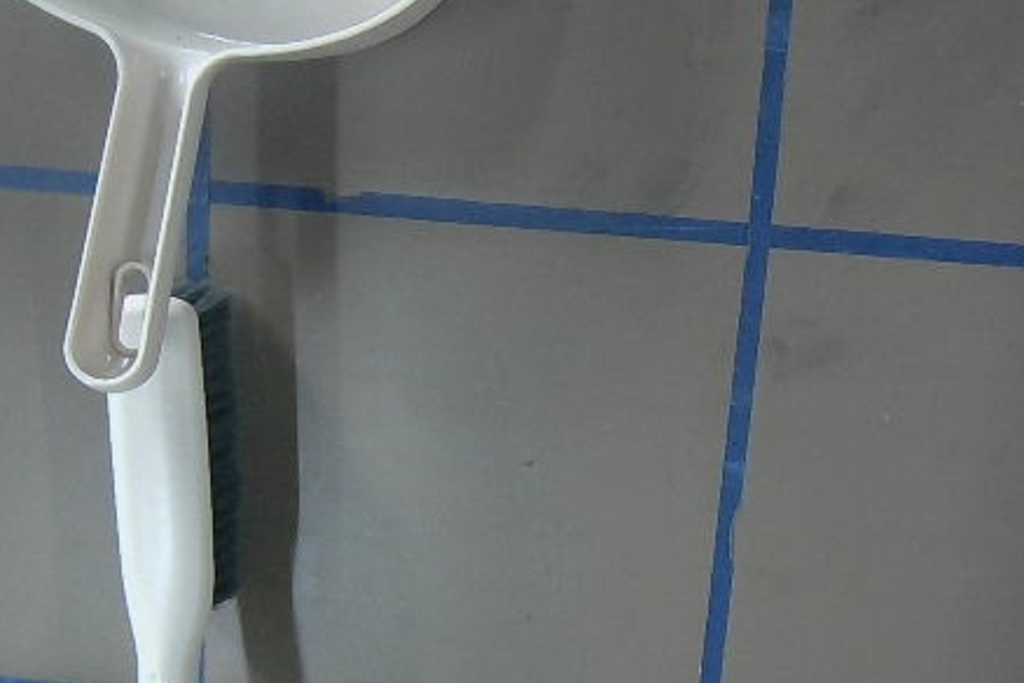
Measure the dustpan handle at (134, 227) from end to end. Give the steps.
Real size: about 12.8 cm
Edge pixels: (107, 388), (165, 54)
Size in the image = sqrt((165 - 107)^2 + (388 - 54)^2) = 339 px
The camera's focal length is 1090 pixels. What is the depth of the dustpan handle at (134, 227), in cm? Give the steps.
Distance = focal length * real size / size in the image = 1090 * 12.8 / 339 = 41.2 cm
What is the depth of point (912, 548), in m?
0.504
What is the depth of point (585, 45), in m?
0.463
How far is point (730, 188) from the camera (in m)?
0.474
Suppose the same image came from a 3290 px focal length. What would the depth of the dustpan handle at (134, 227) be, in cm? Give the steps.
Distance = focal length * real size / size in the image = 3290 * 12.8 / 339 = 124.2 cm
